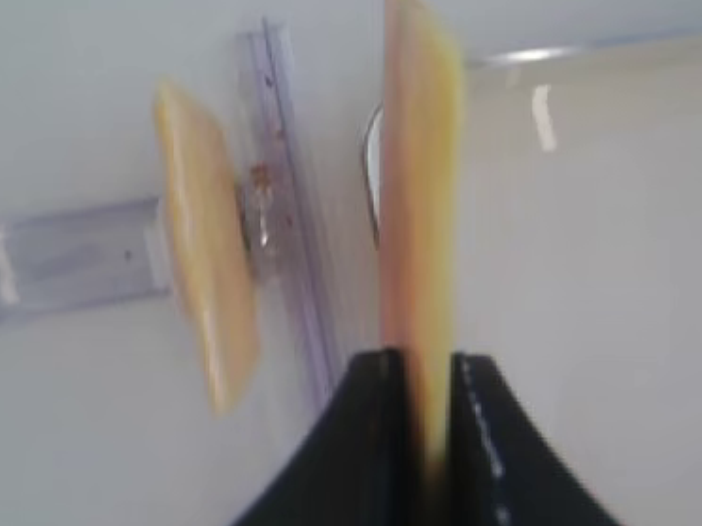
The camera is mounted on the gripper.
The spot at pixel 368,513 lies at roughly 3.2 in from the camera.
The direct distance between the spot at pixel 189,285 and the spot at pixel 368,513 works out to 6.0 in.
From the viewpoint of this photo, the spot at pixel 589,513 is 3.2 in away.
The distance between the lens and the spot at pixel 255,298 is 12.7 in.
